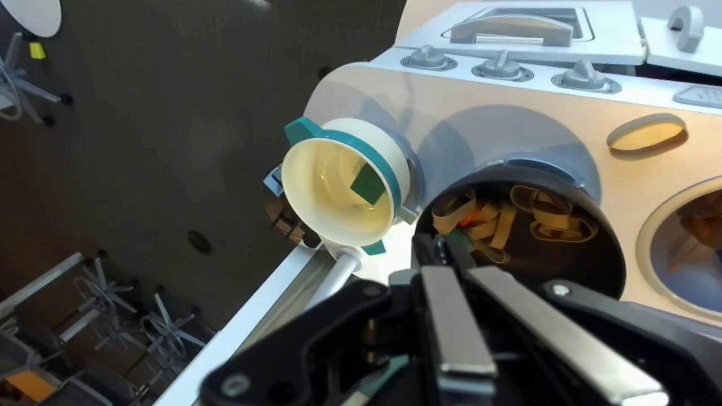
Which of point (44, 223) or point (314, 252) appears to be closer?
point (314, 252)

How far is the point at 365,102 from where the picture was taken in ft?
1.404

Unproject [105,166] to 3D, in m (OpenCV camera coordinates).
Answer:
(-1.721, -0.263, 2.770)

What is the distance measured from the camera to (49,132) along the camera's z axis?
2.834 m

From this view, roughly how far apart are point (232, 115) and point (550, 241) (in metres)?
1.918

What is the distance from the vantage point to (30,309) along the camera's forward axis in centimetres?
424.3

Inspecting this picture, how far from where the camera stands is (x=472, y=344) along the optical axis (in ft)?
0.281

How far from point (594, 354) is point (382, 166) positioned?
1.016ft

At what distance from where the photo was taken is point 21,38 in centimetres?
234.7

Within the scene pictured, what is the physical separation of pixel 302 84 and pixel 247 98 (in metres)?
0.327

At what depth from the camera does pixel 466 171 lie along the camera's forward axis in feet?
1.384

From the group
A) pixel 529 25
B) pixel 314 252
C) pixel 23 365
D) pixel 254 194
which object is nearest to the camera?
pixel 529 25

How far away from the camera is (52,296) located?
399.2cm

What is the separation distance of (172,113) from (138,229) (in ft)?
4.020

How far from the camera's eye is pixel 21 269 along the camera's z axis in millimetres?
4558

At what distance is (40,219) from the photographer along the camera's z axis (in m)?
3.651

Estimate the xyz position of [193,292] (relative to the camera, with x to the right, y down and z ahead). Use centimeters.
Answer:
(-130.8, 68.0, 321.0)

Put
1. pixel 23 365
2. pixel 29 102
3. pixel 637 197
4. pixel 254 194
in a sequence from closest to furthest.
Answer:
1. pixel 637 197
2. pixel 254 194
3. pixel 29 102
4. pixel 23 365

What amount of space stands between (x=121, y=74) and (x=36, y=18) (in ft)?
1.730

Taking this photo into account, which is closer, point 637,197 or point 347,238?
point 637,197

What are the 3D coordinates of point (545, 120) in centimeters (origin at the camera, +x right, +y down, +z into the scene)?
(16.0, -7.4, 36.2)

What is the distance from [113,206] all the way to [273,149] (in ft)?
5.544
